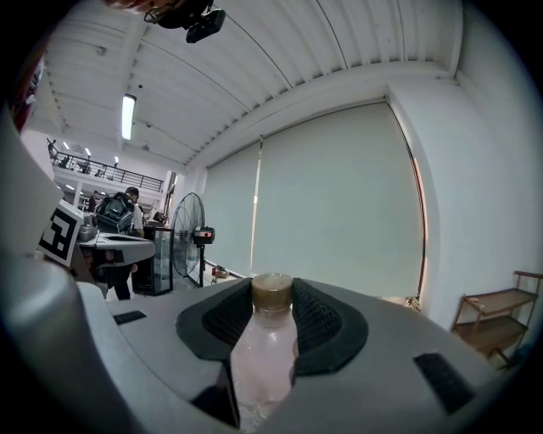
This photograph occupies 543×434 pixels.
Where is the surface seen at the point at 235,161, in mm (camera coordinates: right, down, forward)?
(-688, -970, 2175)

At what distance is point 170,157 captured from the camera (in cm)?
275.9

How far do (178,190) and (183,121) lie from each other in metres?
2.419

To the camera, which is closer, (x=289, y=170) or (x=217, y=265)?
(x=289, y=170)

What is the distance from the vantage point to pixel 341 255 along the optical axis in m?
1.023

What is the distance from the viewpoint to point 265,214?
1568mm

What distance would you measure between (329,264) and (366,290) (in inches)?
15.74

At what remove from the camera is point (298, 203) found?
1.345 metres

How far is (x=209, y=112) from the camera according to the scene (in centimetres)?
164.0

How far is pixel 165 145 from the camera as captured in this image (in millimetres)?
2264

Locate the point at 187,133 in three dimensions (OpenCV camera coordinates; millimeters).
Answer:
(-1740, -1645, 2042)

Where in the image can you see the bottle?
(262, 370)

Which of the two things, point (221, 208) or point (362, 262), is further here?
point (221, 208)

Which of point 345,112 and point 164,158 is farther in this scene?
point 164,158

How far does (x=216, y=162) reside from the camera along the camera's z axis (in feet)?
8.565

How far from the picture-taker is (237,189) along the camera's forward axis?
1.982 m

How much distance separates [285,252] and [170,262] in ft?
6.388

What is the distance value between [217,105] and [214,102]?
8.0 centimetres
